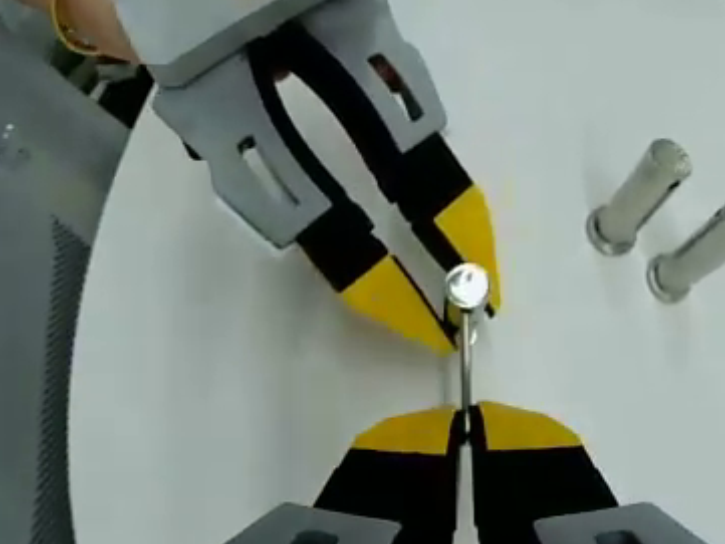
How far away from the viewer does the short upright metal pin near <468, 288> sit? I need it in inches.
5 inches.

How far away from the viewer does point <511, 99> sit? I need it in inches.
8 inches.

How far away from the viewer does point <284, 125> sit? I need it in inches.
5 inches.

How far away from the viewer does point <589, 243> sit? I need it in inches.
7 inches.

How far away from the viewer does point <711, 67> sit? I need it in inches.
8 inches.

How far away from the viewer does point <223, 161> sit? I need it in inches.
5 inches.

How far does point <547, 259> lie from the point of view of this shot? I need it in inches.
7 inches.

